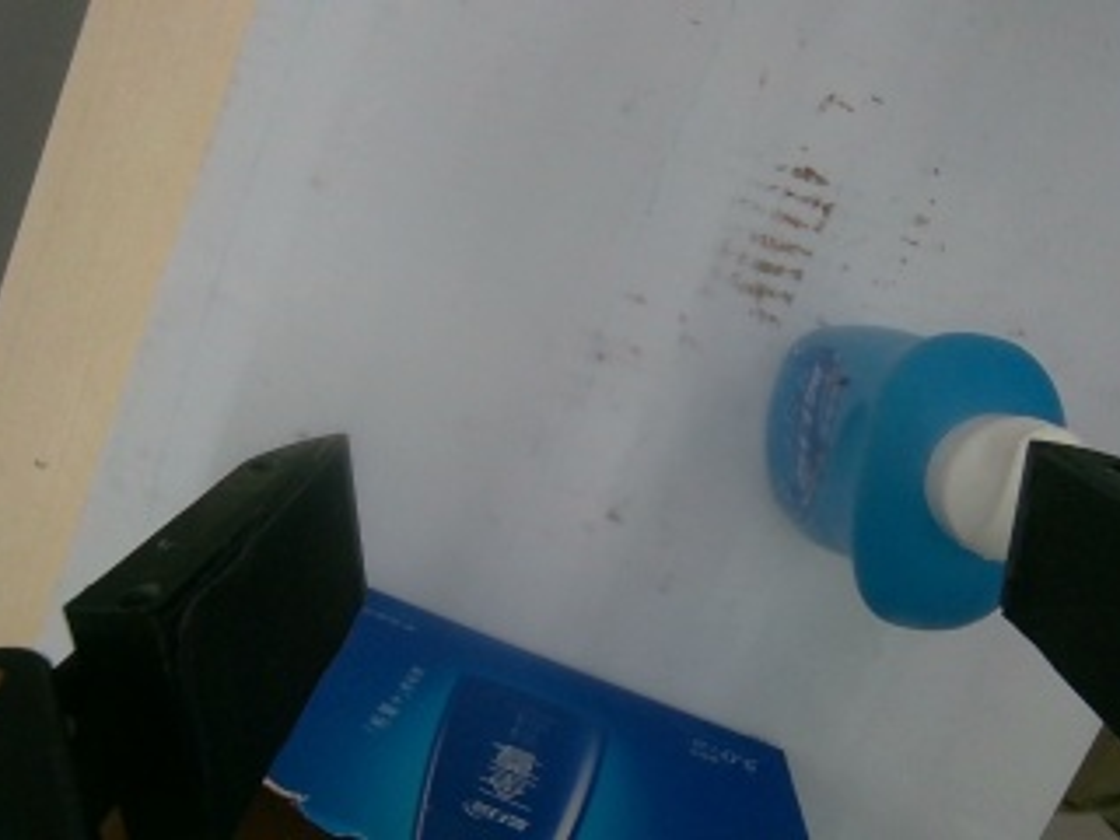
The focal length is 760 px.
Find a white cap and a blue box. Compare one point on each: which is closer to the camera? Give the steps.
White cap: pixel (985, 484), depth ≈ 16.4 cm
Blue box: pixel (540, 743), depth ≈ 29.5 cm
Depths: 16.4 < 29.5
Closer: white cap
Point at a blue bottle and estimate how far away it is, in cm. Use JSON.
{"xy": [887, 463], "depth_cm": 19.3}
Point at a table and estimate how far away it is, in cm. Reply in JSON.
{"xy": [477, 264], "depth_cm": 35.5}
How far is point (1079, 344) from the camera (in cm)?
34.7
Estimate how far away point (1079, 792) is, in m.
0.46
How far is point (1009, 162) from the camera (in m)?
0.34
